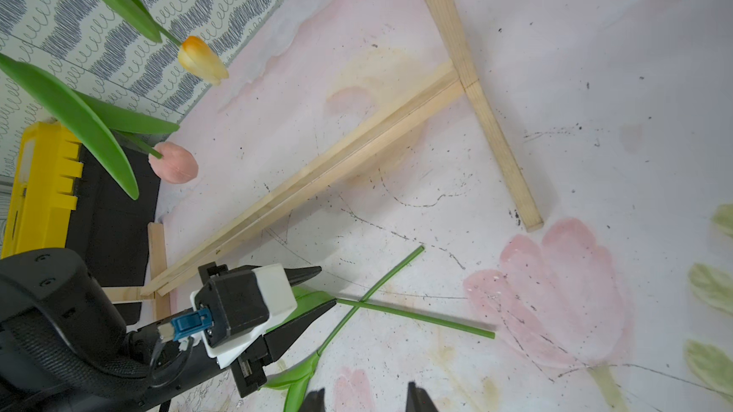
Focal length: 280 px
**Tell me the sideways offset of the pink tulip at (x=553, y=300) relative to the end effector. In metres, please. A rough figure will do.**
right 0.14

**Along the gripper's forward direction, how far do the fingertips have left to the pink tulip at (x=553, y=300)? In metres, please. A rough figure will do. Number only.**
0.11

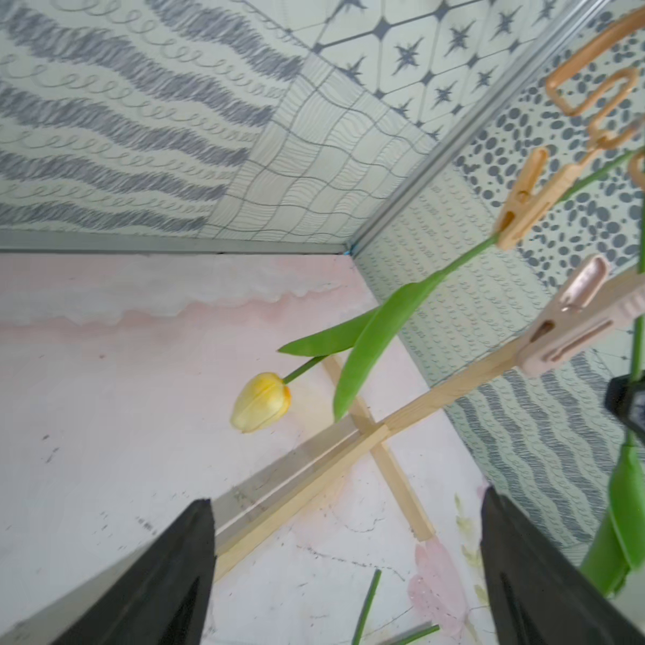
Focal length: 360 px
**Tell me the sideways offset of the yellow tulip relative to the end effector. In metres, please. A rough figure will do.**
left 0.06

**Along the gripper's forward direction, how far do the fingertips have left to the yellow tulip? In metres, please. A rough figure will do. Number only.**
0.14

